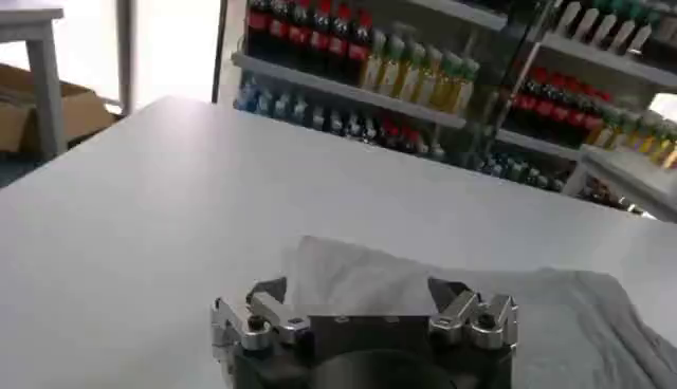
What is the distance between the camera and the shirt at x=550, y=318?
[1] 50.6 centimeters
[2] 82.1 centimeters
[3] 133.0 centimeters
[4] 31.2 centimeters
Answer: [4]
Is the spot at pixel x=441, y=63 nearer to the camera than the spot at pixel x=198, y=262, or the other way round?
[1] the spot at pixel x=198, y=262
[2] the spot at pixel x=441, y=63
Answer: [1]
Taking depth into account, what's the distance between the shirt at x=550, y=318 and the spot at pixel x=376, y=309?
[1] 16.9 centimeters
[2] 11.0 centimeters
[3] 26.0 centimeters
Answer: [1]
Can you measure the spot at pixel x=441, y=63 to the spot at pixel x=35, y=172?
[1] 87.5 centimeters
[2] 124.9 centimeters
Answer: [2]
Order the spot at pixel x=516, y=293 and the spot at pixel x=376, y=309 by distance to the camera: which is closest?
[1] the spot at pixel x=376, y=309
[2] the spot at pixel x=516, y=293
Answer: [1]
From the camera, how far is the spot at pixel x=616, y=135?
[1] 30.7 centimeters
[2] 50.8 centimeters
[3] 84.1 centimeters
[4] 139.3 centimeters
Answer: [4]
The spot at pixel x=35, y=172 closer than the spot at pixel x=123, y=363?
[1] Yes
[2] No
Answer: [2]
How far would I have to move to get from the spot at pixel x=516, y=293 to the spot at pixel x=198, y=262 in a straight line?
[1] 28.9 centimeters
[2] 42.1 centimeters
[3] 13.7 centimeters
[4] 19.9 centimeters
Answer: [1]
